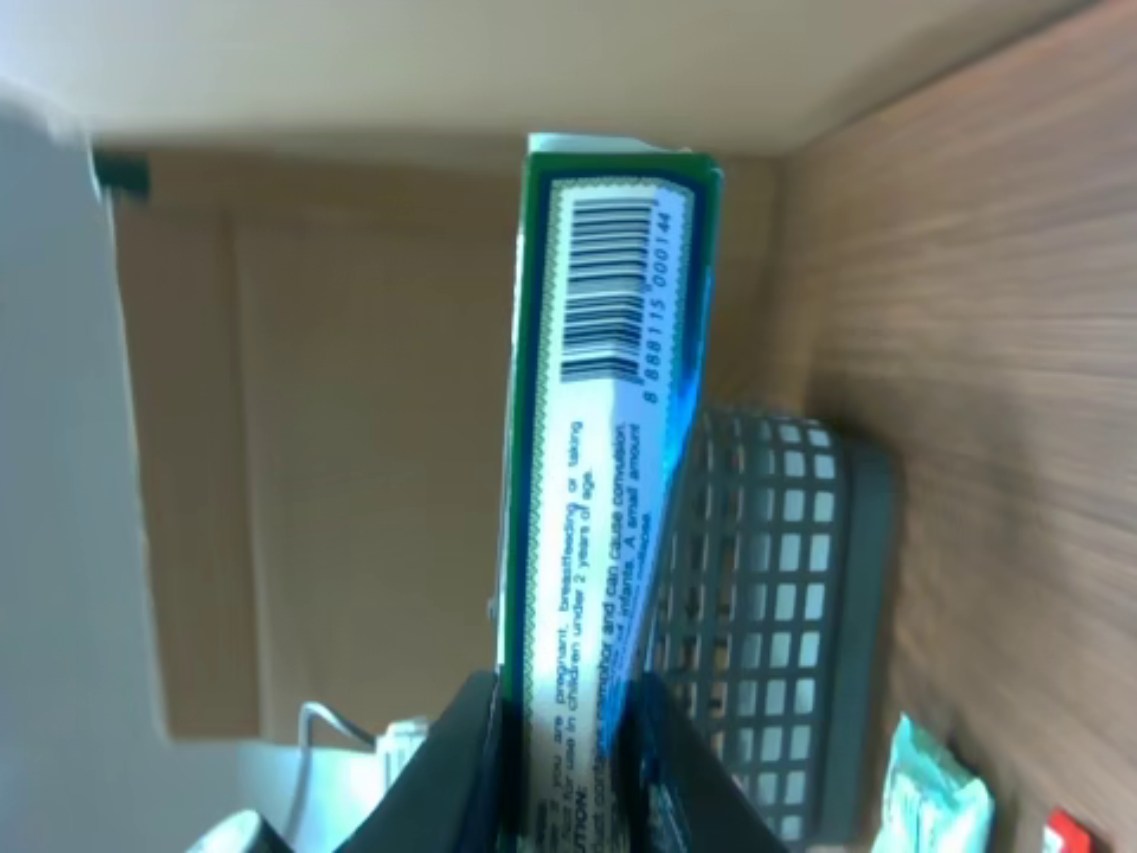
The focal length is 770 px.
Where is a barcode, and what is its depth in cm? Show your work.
Location: (607, 235)
Endpoints: (599, 378), (611, 200)
Size in the image = √((611 − 599)² + (378 − 200)²) = 178 px
True size ≈ 1.8 cm
Distance from the camera = focal length × true size / size in the image = 770 × 1.8 / 178 = 7.8 cm
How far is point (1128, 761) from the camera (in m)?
0.32
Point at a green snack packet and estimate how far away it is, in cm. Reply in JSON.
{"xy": [939, 804], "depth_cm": 41.7}
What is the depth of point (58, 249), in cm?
219.4
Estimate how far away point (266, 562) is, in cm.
96.1
